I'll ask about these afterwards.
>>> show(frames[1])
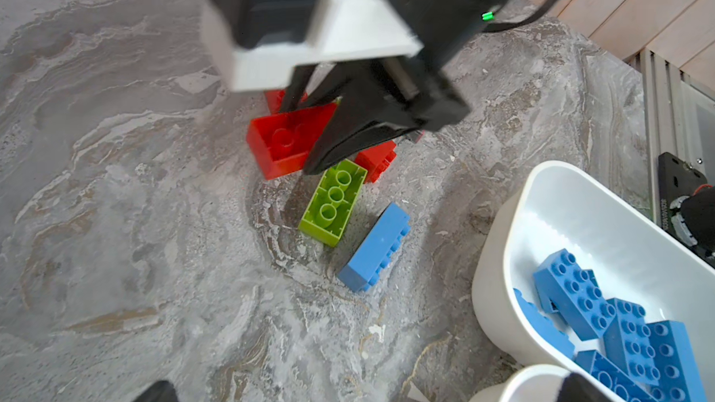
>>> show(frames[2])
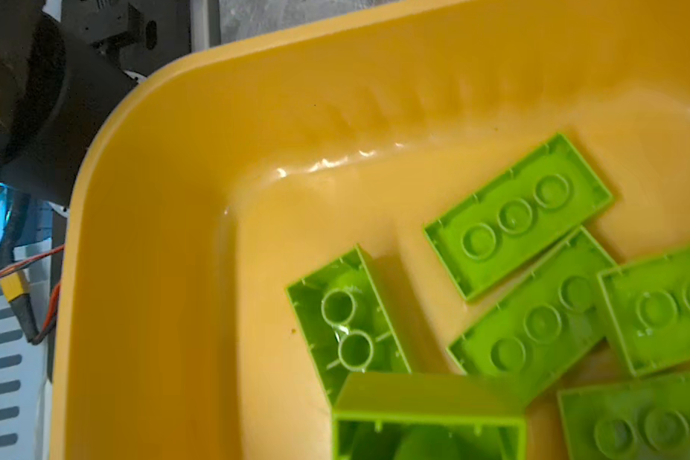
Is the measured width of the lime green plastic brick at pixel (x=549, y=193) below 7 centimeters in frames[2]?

yes

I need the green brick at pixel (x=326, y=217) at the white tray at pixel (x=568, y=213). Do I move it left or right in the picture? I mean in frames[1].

right

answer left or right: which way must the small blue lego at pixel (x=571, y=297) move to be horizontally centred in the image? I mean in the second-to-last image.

left

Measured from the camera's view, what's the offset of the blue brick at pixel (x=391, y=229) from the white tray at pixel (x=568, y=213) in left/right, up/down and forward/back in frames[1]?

left by 17.7 centimeters; down by 0.5 centimeters; back by 7.7 centimeters

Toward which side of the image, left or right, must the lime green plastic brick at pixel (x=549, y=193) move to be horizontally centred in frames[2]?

left

